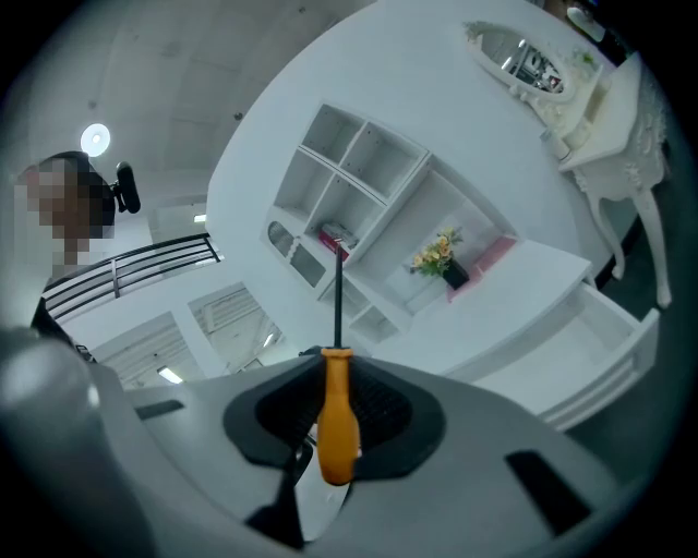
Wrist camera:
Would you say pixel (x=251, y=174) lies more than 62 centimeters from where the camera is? yes
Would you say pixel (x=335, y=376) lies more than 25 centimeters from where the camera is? no
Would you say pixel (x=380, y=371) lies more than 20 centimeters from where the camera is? no
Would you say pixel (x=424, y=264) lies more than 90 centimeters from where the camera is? no
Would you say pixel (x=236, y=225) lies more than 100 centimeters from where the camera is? yes
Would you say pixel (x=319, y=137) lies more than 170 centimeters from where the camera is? no
